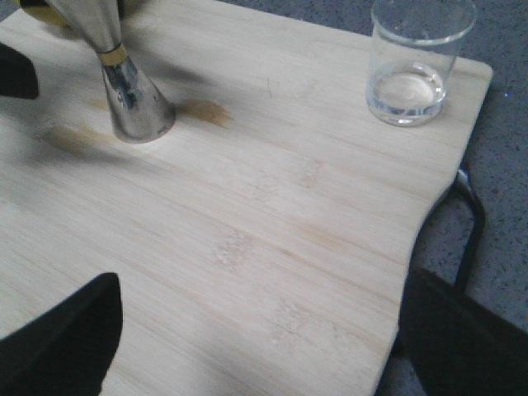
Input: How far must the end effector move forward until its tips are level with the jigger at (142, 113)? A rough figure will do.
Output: 14cm along the approach axis.
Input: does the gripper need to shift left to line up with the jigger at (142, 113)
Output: Yes.
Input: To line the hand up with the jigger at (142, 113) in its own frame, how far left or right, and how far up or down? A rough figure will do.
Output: Shift 7cm left and 3cm up.
